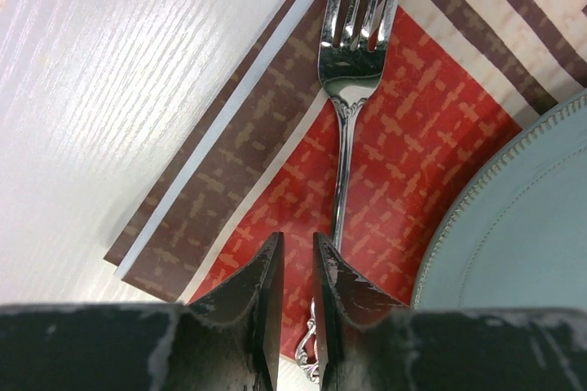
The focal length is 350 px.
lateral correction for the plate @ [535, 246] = Right 0.118 meters.
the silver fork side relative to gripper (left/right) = Right.
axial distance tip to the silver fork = 0.043 meters.
